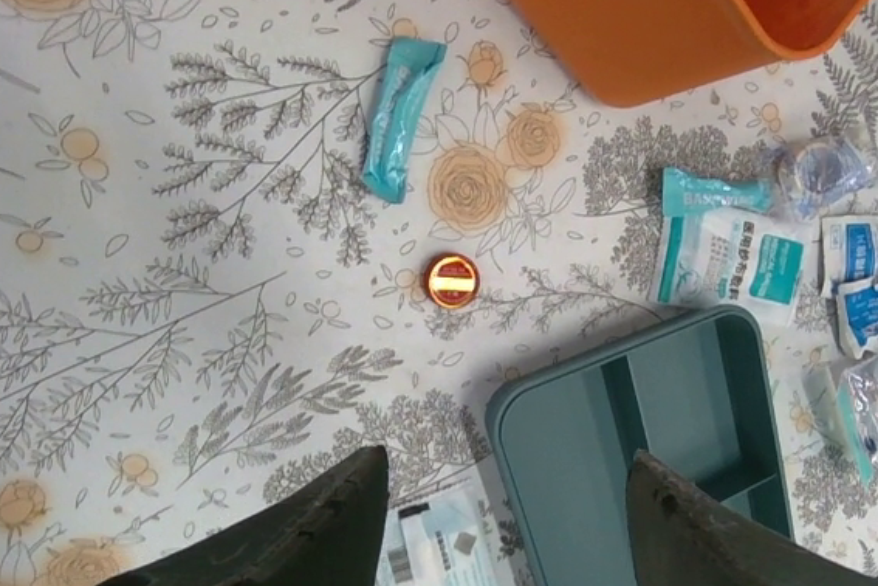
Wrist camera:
(1) Which would be the incorrect pick if the instruction was 'take the one on the right in this view', the teal packet at (415,56) or the white packet at (730,261)?
[A] the teal packet
[B] the white packet
Solution: A
(2) If someone who confuses left with right were asked to point at the object on the left here, which would they point at, the teal packet at (415,56) or the white packet at (730,261)?
[A] the teal packet
[B] the white packet
Solution: B
(3) Taking the top-left corner as the origin, which would have the minimum y pixel coordinate, the teal packet at (415,56) or the white packet at (730,261)?
[A] the teal packet
[B] the white packet
Solution: A
